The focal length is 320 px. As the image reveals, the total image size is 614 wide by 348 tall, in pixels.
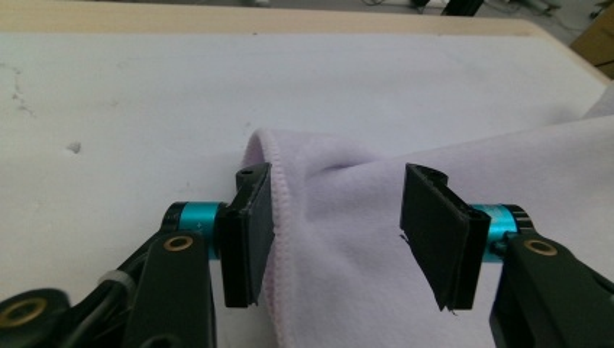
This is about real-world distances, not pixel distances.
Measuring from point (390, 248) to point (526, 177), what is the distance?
0.107m

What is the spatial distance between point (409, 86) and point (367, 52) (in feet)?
0.156

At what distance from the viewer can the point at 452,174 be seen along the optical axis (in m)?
0.175

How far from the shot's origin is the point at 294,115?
0.199 meters

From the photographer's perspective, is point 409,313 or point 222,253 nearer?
point 222,253

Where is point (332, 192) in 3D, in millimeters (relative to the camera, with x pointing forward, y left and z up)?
(154, -12, -9)

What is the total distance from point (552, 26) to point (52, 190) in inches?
130.74

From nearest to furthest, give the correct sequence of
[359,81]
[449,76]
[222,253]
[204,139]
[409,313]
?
[222,253], [409,313], [204,139], [359,81], [449,76]

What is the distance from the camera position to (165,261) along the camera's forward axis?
0.062m

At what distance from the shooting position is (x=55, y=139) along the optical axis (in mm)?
147

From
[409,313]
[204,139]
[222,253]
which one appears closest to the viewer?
[222,253]

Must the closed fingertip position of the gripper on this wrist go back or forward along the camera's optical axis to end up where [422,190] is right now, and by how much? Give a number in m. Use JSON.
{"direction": "back", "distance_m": 0.021}

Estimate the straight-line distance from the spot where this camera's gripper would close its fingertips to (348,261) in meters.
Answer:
0.040

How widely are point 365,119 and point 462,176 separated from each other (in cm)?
7.2

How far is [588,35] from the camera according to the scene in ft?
7.365

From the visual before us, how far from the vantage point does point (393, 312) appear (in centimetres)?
13.8

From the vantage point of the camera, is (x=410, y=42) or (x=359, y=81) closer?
(x=359, y=81)

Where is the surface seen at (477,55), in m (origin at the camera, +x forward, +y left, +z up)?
(0.322, -0.175, 0.122)

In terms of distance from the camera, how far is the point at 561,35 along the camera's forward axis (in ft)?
7.873

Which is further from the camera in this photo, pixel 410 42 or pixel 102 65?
pixel 410 42

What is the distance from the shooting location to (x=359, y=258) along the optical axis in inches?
5.64

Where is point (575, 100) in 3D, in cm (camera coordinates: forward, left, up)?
(31.9, -27.5, 7.5)

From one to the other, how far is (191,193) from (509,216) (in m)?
0.126

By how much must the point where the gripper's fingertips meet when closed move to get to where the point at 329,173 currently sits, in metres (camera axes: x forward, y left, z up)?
(0.044, -0.001, 0.008)

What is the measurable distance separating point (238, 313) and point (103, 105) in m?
0.132

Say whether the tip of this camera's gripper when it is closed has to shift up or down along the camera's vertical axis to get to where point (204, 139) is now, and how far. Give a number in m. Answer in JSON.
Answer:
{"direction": "up", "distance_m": 0.026}

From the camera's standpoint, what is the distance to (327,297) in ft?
0.385
